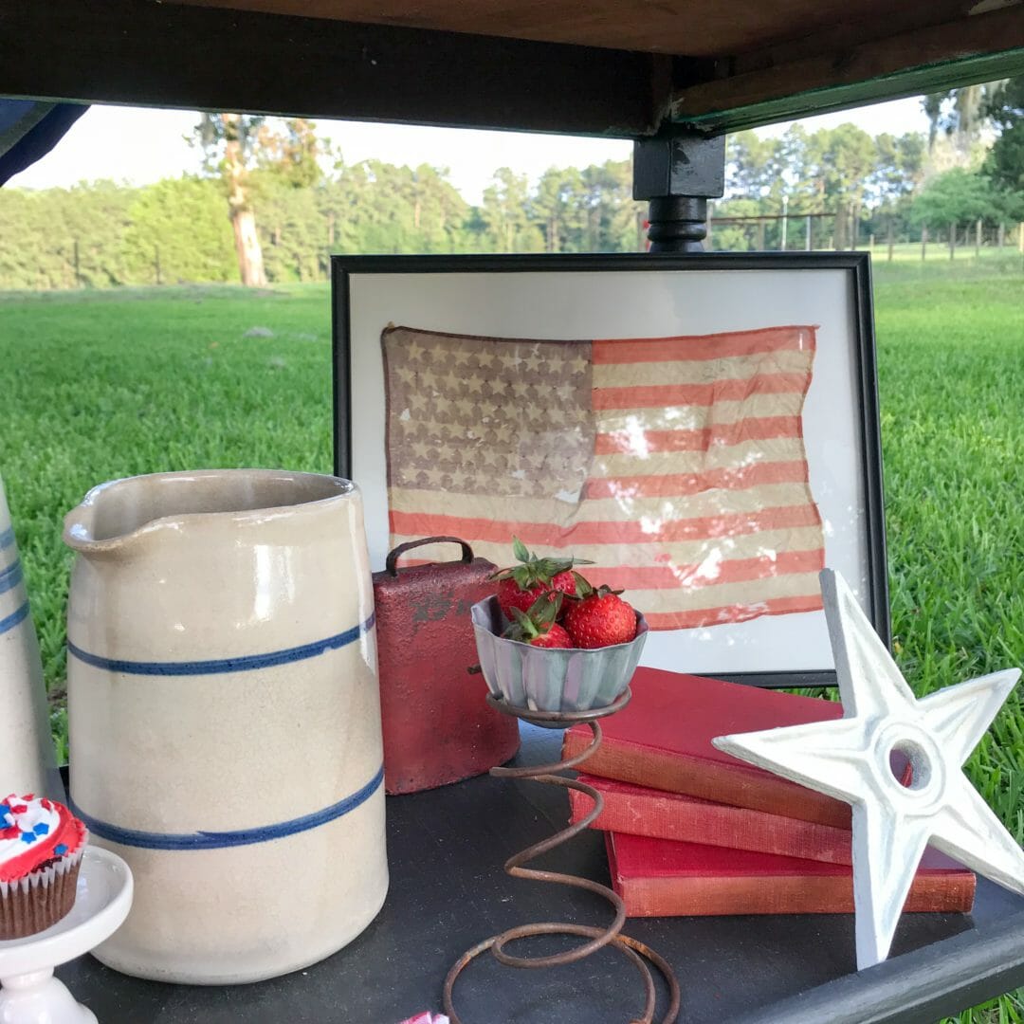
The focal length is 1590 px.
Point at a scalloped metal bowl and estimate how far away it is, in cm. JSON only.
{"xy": [552, 667], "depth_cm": 76.2}
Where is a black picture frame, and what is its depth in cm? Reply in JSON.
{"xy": [663, 265], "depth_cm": 112.7}
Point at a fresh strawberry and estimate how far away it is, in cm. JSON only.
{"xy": [533, 578], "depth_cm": 80.8}
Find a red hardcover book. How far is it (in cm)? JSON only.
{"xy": [759, 882], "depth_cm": 83.6}
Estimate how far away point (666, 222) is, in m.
1.277
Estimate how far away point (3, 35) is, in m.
0.937
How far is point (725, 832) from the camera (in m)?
0.849
